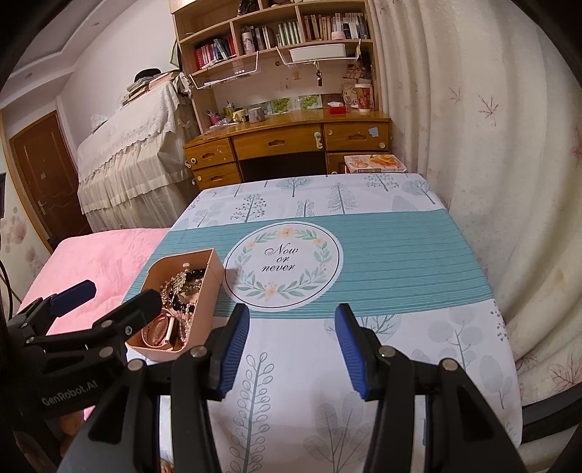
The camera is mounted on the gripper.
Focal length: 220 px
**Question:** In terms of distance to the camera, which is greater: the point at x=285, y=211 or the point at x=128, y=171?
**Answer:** The point at x=128, y=171

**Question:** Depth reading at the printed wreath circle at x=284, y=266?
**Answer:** Approx. 357 millimeters

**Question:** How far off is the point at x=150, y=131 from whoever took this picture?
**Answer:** Approx. 1087 millimeters

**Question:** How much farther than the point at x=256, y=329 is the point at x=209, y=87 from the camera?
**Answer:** Approx. 836 millimeters

